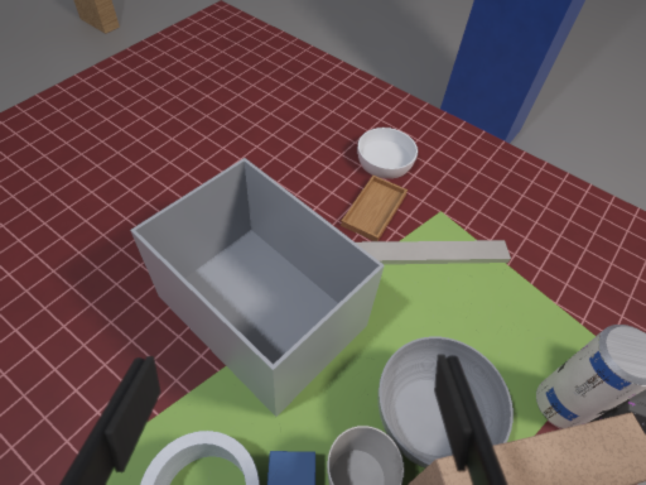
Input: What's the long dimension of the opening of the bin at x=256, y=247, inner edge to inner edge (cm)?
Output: 18.7 cm
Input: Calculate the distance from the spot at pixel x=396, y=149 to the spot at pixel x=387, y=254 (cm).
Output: 19.7 cm
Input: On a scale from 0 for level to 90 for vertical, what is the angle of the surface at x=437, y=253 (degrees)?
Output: 2°
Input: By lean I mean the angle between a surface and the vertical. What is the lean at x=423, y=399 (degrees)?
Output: 90°
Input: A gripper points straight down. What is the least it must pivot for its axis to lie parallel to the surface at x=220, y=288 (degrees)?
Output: 90°
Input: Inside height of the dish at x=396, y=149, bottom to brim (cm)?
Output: 2.0 cm
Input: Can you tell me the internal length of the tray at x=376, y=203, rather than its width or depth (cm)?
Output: 9.0 cm
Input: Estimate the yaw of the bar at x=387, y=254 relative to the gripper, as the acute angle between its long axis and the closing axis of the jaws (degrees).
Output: 3°
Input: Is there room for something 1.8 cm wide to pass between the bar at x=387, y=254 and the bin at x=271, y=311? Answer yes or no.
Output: yes
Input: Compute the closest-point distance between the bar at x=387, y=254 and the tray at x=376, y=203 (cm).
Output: 0.6 cm
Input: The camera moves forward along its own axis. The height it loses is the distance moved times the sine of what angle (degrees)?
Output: 54°
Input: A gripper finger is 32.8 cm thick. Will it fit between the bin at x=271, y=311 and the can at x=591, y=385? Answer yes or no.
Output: no
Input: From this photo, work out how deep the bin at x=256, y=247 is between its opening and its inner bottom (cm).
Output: 12.0 cm
